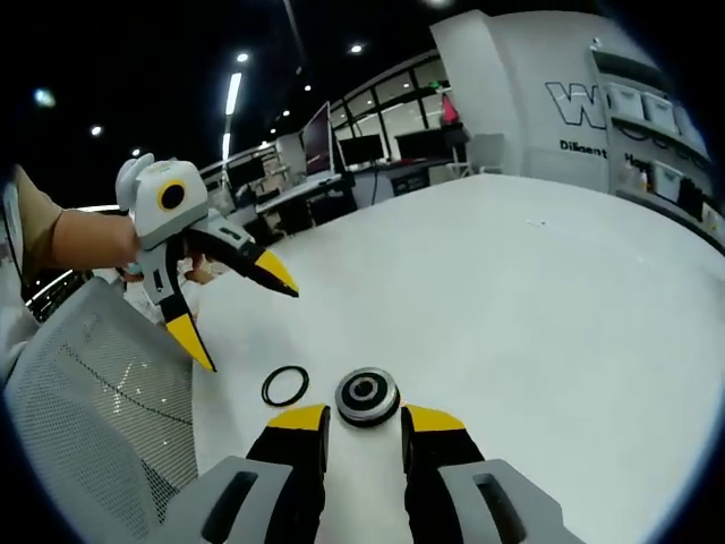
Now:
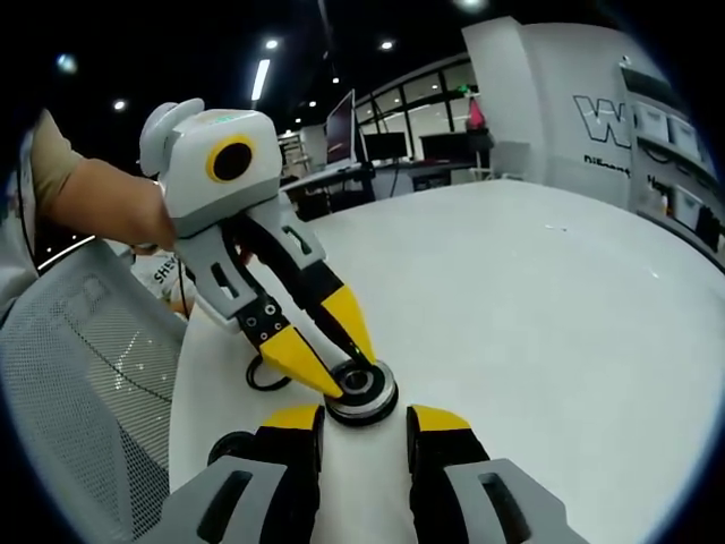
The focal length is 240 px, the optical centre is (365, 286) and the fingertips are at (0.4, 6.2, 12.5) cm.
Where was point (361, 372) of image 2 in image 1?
[367, 381]
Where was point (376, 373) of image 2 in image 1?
[380, 381]
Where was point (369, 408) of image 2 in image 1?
[374, 411]
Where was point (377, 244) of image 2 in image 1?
[364, 254]
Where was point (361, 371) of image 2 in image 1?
[367, 380]
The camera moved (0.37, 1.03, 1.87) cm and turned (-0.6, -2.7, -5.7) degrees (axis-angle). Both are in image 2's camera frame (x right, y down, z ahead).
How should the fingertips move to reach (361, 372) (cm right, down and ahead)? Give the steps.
In image 1: (367, 381)
Lens distortion: small
With the camera's turn undone = (367, 381) rotated by (0.6, 2.7, 5.7) degrees = (369, 378)
Shift in x = 369 - 361 = 8 px, too small to triangulate
Depth by eye ~ 13.2 cm
Right of the camera ~ -0.2 cm
Down from the camera ~ 4.9 cm
Offset = (right, down, depth) - fingertips = (-0.2, 4.9, 13.2) - (0.4, 6.2, 12.5) = (-0.6, -1.3, 0.7) cm
Is that point where the fingertips would close? maybe
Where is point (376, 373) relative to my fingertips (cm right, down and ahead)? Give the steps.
In image 1: (380, 381)
Lens distortion: small
With the camera's turn undone = (380, 381) rotated by (0.6, 2.7, 5.7) degrees = (382, 380)
Shift in y = 380 - 373 = 7 px, too small to triangulate
Depth by eye ~ 13.1 cm
Right of the camera ~ 0.6 cm
Down from the camera ~ 4.9 cm
Offset = (right, down, depth) - fingertips = (0.6, 4.9, 13.1) - (0.4, 6.2, 12.5) = (0.2, -1.3, 0.6) cm
Is that point where the fingertips would close? maybe
